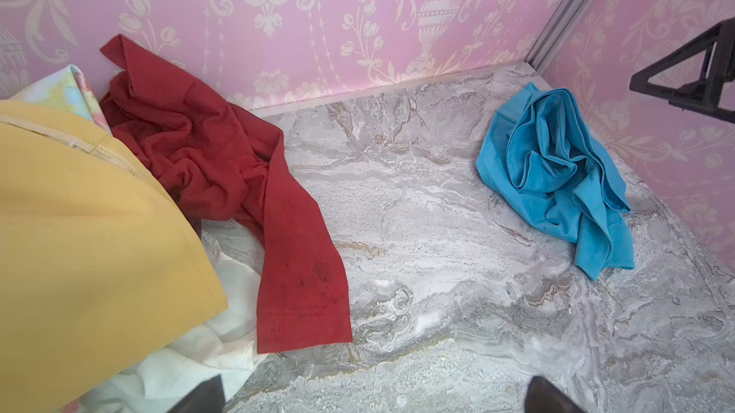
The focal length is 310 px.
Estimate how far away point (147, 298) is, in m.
0.232
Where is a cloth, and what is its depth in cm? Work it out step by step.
Position in the image: (554, 169)
Opposite edges: (506, 102), (606, 268)
Size in pixels = √((606 − 506)² + (268 − 102)²) = 194 px
Physical size ≈ 31.5 cm
Depth = focal length × physical size ÷ size in pixels = 310 × 31.5 ÷ 194 = 50.3 cm
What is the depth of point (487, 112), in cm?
57.2
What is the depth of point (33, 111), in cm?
22.5
